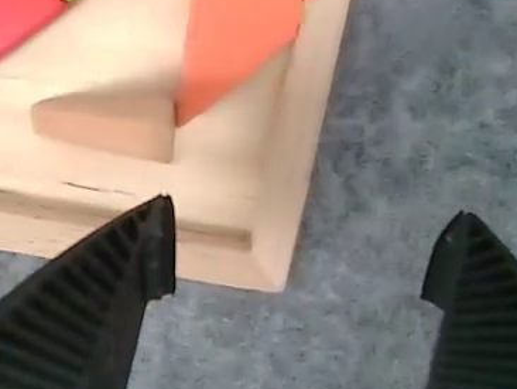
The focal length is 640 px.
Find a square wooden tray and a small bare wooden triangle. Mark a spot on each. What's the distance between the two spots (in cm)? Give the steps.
Square wooden tray: at (310, 130), depth ≈ 15.4 cm
Small bare wooden triangle: at (106, 122), depth ≈ 15.3 cm
Difference in the image plane ≈ 4.9 cm
Depth difference = 15.4 - 15.3 = 0.1 cm
Straight-line distance = √(difference in the image plane² + depth difference²) = √(4.9² + 0.1²) = 4.9 cm
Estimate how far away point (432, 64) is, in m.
0.159
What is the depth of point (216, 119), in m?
0.159
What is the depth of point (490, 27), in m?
0.158
